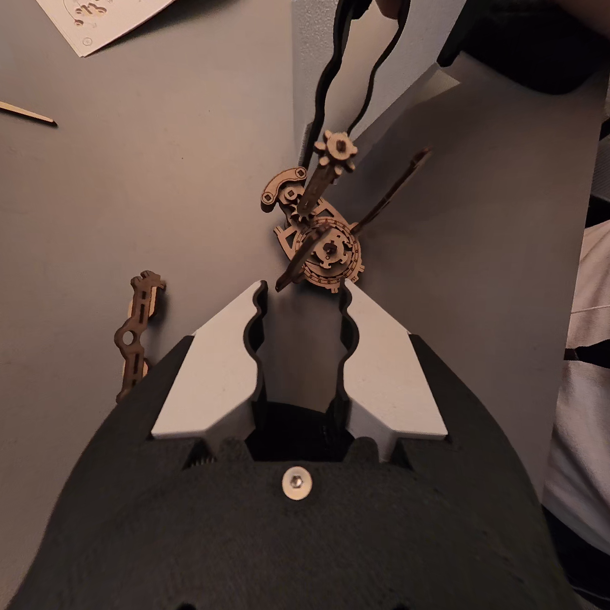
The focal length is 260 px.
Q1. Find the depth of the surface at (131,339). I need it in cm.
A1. 14.8 cm

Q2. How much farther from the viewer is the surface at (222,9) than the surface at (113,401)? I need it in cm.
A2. 5.8 cm

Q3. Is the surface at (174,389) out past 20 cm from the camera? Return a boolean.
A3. false

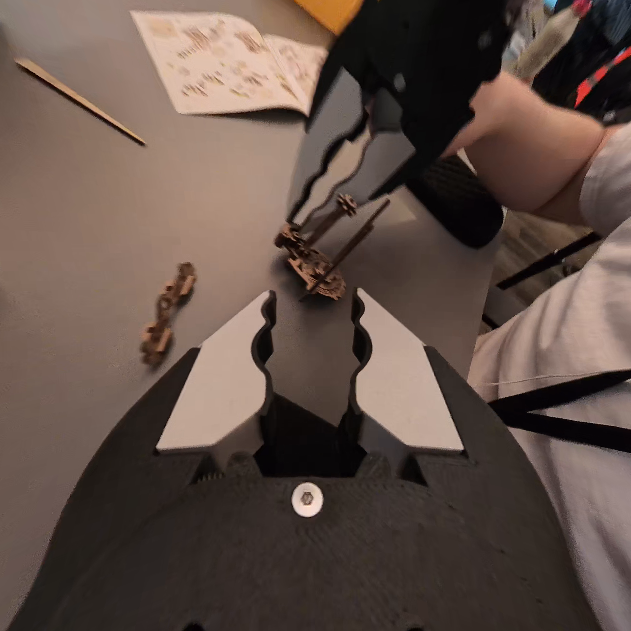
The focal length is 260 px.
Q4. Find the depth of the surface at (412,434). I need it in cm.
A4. 6.5 cm

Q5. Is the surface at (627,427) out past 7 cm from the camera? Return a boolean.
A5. true

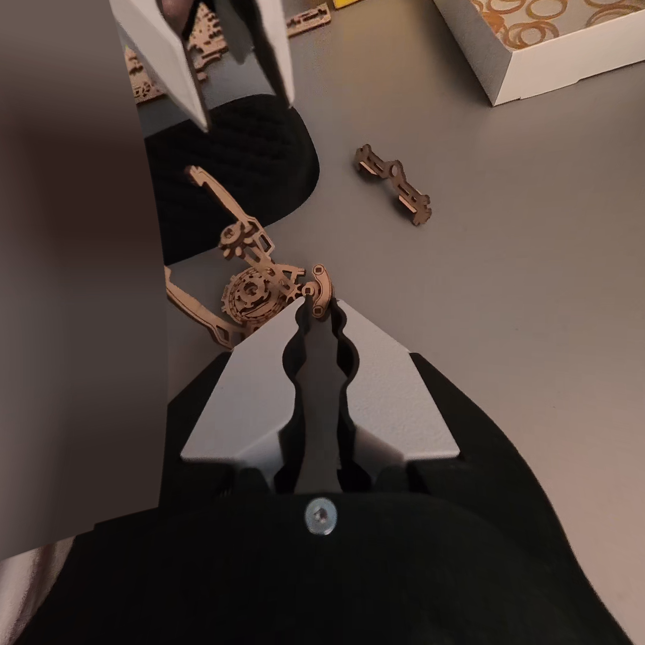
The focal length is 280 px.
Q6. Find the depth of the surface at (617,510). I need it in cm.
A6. 12.3 cm

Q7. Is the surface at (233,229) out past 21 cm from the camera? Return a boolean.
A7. false

